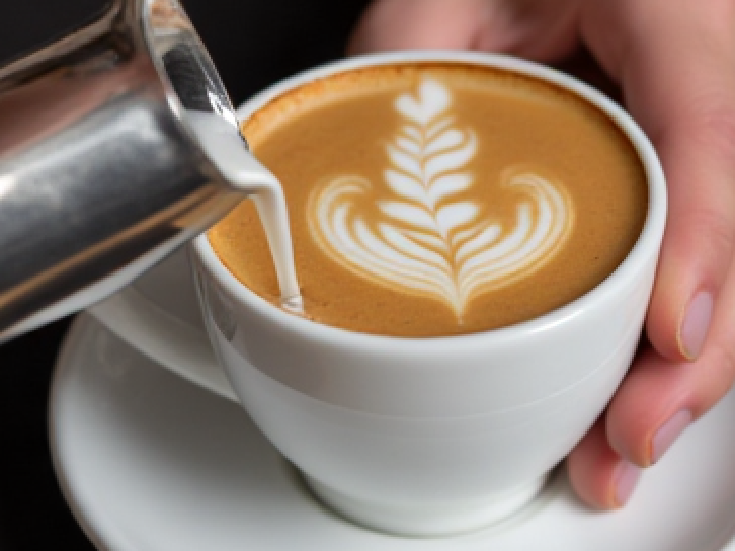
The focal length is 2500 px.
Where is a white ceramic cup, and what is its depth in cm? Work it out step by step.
Pixel: (434, 387)
Endpoints: (264, 432), (648, 298)
Apparent size = √((648 − 264)² + (432 − 298)²) = 407 px
Actual size ≈ 8.0 cm
Depth = focal length × actual size / apparent size = 2500 × 8.0 / 407 = 49.1 cm
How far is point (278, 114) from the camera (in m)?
0.540
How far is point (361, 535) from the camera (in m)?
0.530
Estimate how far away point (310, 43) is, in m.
0.683
